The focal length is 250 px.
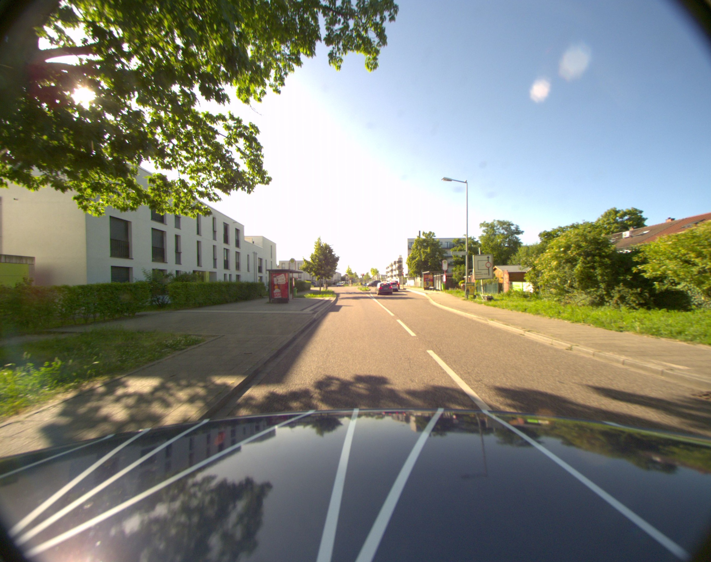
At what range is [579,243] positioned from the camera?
35.6ft

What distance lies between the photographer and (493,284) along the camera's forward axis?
20327 millimetres

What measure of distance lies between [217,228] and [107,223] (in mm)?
12264

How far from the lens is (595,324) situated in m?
7.68

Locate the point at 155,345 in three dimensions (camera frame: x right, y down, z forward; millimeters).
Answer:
(-4825, 1482, 5987)

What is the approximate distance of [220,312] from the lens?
12466 mm

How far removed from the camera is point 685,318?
7687mm

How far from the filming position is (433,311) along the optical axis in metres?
13.5

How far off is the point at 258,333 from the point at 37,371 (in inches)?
169

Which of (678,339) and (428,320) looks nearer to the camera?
(678,339)

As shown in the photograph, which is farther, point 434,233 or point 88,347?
point 434,233

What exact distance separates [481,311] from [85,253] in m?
20.1

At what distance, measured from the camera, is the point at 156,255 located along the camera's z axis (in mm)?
17754

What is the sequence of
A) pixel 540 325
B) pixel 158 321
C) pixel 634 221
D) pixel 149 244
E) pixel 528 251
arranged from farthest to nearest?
1. pixel 634 221
2. pixel 528 251
3. pixel 149 244
4. pixel 158 321
5. pixel 540 325

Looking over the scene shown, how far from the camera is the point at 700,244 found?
760 centimetres

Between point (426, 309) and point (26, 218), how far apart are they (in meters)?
21.2

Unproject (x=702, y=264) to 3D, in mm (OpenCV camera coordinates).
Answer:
(9852, -551, 7128)

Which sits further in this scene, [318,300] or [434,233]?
[434,233]

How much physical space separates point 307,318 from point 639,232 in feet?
149

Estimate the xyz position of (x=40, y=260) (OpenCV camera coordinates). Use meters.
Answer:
(-16.08, -1.17, 12.68)

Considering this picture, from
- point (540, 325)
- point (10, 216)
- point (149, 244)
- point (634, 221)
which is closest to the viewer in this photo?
point (540, 325)

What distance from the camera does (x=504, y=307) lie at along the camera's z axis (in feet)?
41.9

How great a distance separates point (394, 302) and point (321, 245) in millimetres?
15121
